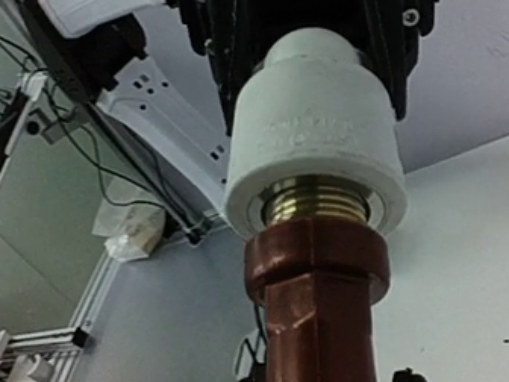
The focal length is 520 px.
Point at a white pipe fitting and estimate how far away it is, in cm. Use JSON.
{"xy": [314, 141], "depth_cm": 10.1}
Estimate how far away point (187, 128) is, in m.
0.509
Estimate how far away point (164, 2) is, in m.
0.327
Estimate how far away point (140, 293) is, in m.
0.821
